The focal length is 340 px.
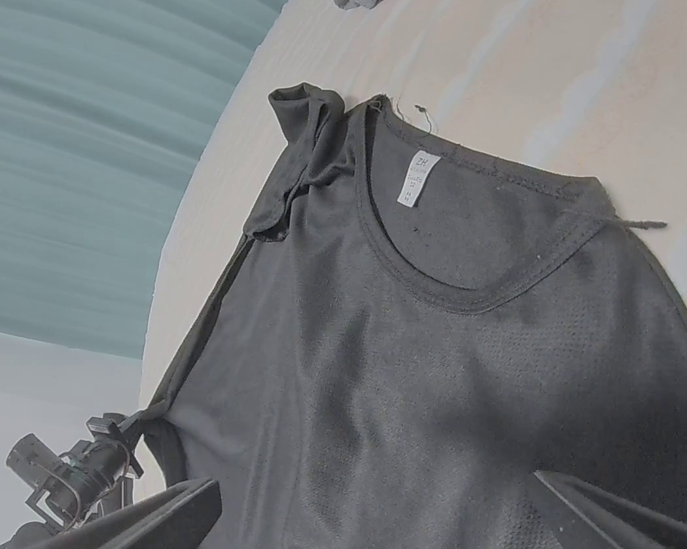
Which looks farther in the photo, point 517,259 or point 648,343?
point 517,259

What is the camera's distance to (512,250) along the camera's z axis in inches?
4.93

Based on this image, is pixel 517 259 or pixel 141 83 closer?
pixel 517 259

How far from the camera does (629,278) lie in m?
0.085

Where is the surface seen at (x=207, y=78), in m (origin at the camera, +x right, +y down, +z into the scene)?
(-0.593, -0.854, 1.330)

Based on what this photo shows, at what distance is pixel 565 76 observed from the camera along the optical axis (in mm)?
125

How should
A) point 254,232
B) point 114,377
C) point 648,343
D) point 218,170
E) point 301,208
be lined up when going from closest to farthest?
point 648,343
point 301,208
point 254,232
point 218,170
point 114,377

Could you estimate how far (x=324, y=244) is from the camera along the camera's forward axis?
23.3cm

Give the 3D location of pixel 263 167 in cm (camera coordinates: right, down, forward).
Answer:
(-10.5, -14.0, 43.5)

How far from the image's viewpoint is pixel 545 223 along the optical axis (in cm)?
11.6

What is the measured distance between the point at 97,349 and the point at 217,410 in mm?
2544

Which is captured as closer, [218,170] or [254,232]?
[254,232]

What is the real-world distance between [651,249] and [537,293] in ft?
0.139

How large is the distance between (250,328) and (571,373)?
274 millimetres

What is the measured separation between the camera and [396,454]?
0.138 m

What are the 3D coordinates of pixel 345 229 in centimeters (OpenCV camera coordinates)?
(0.1, -3.0, 22.6)

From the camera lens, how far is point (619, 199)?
0.096 m

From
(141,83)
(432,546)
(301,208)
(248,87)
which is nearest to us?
(432,546)

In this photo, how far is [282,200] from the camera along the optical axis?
295 mm

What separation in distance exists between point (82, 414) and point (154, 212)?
4.908ft

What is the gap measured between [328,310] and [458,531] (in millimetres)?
138

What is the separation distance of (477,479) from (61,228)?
7.097ft

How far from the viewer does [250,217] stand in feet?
1.132
